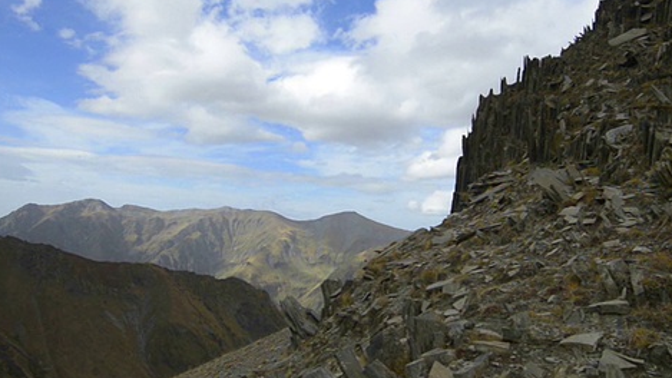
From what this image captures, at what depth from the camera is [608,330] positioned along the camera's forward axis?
1326 centimetres

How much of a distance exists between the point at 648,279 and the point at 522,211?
1086 centimetres

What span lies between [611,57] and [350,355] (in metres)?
35.6

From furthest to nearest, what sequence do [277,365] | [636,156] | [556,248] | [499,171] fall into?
[499,171] > [277,365] > [636,156] > [556,248]

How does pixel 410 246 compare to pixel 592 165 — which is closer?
pixel 592 165

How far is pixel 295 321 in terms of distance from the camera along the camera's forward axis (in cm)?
3210

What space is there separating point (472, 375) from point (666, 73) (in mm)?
30385

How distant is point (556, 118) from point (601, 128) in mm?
5829

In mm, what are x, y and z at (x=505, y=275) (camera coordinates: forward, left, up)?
(19461, -7159, -3664)

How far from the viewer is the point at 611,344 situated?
12.4 meters

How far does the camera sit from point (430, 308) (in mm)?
19501

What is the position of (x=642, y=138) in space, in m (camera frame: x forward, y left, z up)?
(24.36, -16.43, 2.72)

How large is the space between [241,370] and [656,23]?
4472 centimetres

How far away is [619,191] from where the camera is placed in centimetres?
2198

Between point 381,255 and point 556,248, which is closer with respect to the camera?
point 556,248

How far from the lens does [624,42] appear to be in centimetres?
3841

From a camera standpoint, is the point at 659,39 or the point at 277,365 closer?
the point at 277,365

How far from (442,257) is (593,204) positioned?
26.8ft

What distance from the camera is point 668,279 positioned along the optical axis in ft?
48.0

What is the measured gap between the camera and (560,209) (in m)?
23.5

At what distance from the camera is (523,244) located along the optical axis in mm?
22233

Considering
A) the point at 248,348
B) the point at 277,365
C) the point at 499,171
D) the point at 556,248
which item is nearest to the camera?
the point at 556,248

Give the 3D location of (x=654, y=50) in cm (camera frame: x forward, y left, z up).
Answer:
(3470, -2435, 1056)
